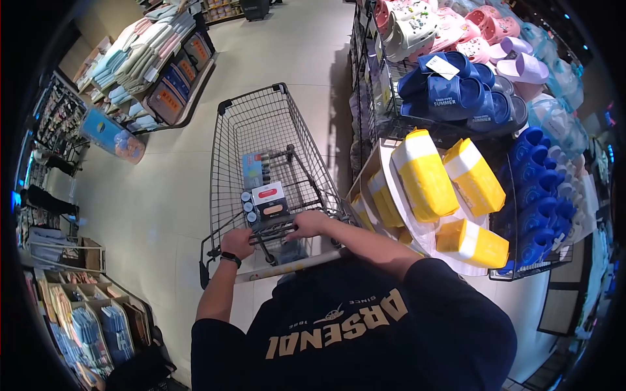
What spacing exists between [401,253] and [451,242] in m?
0.150

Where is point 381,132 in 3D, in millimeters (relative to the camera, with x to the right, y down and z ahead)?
(237, -249, 725)

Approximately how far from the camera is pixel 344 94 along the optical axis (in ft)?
5.338

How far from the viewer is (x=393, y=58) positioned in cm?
57.2

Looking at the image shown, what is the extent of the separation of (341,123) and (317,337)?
1.581 m

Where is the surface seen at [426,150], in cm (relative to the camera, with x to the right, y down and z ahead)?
(25.5, -11.1, 42.6)

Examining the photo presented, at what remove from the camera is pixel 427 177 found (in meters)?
0.411

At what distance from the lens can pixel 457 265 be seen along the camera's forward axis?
17.85 inches

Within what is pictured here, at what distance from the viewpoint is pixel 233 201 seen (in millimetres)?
863

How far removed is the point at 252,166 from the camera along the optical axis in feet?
3.378

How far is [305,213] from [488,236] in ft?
1.661

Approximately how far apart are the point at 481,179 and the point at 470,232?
15.3 centimetres

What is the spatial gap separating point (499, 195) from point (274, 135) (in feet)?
3.585

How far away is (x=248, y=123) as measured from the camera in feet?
3.428

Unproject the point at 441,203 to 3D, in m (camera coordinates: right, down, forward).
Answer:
(0.276, 0.016, 0.398)

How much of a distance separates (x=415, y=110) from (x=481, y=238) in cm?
39.6

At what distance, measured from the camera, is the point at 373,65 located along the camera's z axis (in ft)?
2.525

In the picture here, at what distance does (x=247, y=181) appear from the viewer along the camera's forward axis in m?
1.025
